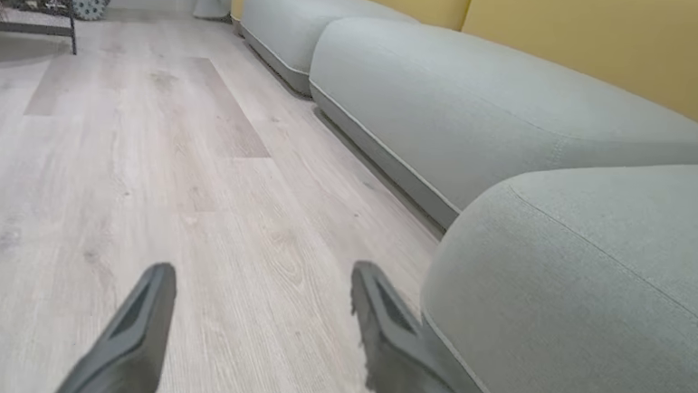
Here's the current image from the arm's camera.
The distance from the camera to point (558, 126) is eighty-seven centimetres.
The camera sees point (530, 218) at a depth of fifty-four centimetres.
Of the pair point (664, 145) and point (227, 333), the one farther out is point (664, 145).
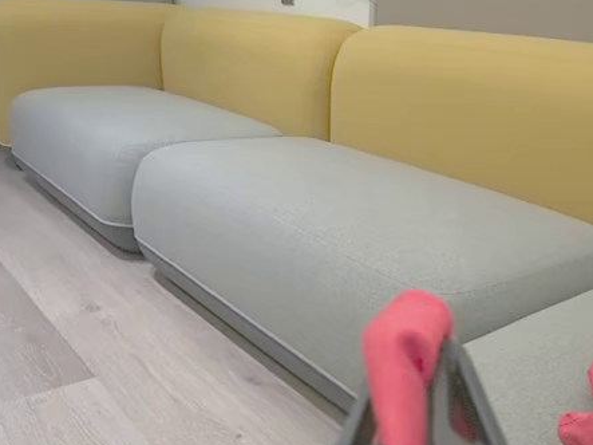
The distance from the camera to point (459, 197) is one hundred thirty-two centimetres.
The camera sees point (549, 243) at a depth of one hundred nine centimetres.
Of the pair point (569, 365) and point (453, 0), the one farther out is point (453, 0).
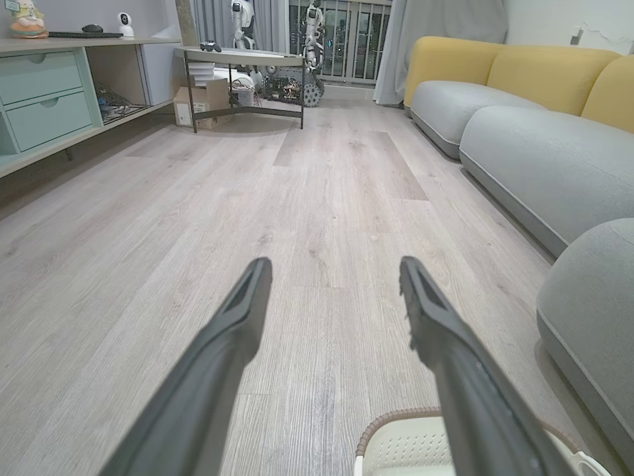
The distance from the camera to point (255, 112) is two hundred thirty-two centimetres.
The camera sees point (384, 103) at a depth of three hundred thirty-one centimetres.
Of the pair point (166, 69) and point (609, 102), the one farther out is point (166, 69).
